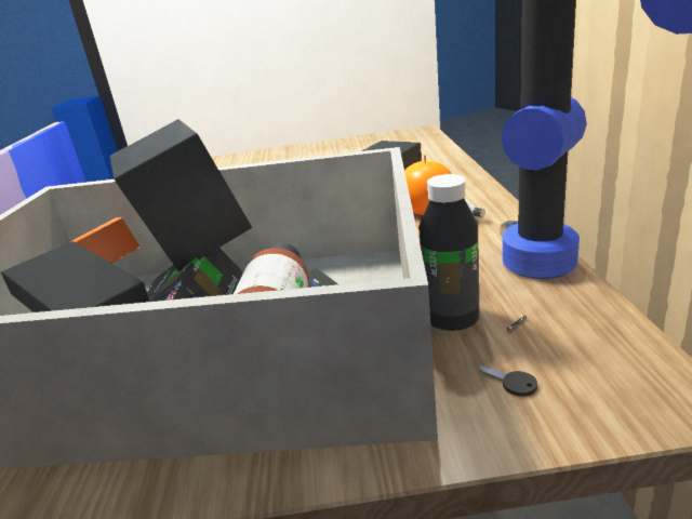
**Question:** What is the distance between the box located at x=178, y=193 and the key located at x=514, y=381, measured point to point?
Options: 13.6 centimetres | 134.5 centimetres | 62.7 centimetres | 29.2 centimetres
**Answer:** 29.2 centimetres

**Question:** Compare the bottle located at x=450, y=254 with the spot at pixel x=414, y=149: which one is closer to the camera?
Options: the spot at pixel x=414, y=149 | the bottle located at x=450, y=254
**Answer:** the bottle located at x=450, y=254

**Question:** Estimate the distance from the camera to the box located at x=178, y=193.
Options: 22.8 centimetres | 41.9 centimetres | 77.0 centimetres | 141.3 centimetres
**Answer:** 41.9 centimetres

